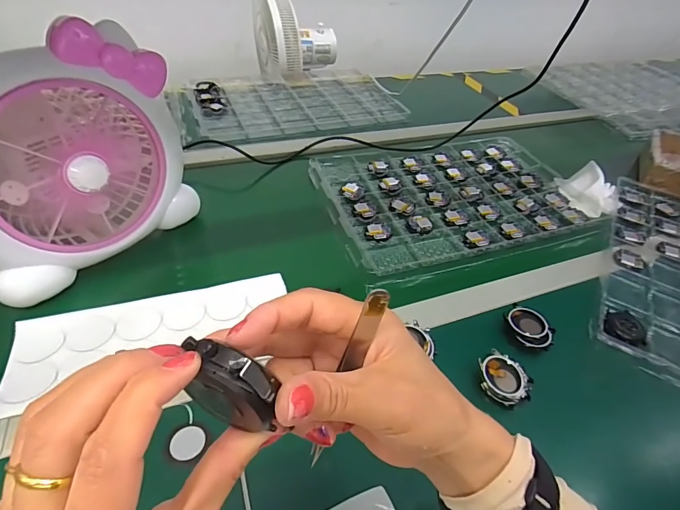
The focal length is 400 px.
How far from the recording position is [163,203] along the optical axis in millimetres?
553

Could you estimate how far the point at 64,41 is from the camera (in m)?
0.42

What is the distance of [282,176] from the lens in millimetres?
725

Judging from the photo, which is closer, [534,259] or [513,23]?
[534,259]

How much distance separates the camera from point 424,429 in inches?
6.79

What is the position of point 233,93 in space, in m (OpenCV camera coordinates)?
(-0.238, -0.365, 0.925)

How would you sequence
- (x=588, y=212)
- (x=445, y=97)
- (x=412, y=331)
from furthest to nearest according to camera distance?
(x=445, y=97)
(x=588, y=212)
(x=412, y=331)

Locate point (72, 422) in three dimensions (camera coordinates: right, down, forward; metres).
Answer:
(-0.083, 0.052, 0.132)

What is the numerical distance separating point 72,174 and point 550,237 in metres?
0.63

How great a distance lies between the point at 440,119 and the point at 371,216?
0.42 m

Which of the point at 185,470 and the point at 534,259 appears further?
the point at 534,259

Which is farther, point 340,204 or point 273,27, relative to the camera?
point 273,27

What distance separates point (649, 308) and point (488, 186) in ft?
1.04

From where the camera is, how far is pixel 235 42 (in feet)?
5.97

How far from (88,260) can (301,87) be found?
0.65m

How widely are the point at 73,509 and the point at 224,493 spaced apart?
54 millimetres

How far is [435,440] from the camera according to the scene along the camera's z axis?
178mm

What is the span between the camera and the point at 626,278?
0.53 metres

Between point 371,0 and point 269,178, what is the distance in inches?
60.35

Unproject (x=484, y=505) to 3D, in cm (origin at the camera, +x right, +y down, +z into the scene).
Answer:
(7.7, 13.1, 20.4)

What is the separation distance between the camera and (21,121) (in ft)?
1.57

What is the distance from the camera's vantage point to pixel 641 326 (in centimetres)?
46.5

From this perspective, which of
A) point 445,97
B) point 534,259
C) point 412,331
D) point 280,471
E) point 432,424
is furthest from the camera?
point 445,97
